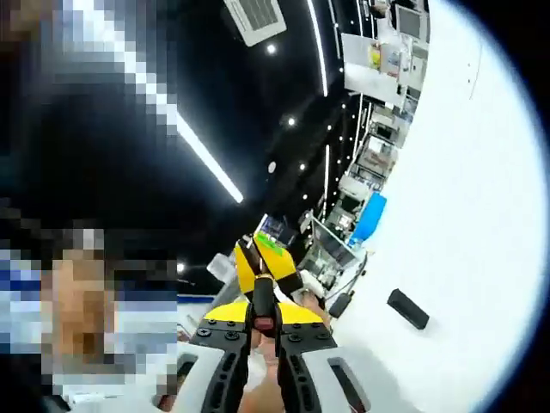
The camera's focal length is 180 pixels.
[request] what depth is the small dark block @ (407, 308) at
[reply] It's 0.10 m away.
[request] What's the straight distance from the small dark block @ (407, 308) over to the spot at (376, 211)?
[reply] My estimate is 0.83 m.
[request] Tell me how far into the scene the spot at (213, 129) sits, measured from the camera.
[reply] About 2.43 m.
[request] How far is the spot at (376, 211) from where the picture was taken?
[reply] Roughly 0.80 m.
